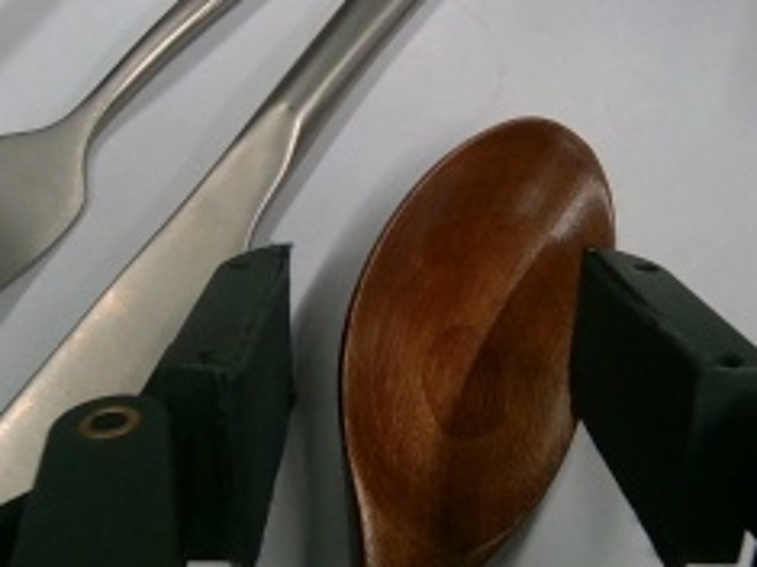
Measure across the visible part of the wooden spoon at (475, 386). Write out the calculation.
Actual size ≈ 3.1 cm
Edge pixels: (343, 359), (567, 406)
Apparent size = √((567 − 343)² + (406 − 359)²) = 229 px
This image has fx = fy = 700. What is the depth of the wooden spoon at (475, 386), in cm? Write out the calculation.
Depth = focal length × actual size ÷ apparent size = 700 × 3.1 ÷ 229 = 9.5 cm
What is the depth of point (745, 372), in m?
0.064
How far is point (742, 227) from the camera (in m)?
0.132
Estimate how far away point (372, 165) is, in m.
0.128
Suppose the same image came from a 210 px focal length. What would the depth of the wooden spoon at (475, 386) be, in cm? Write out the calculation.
Depth = focal length × actual size ÷ apparent size = 210 × 3.1 ÷ 229 = 2.8 cm
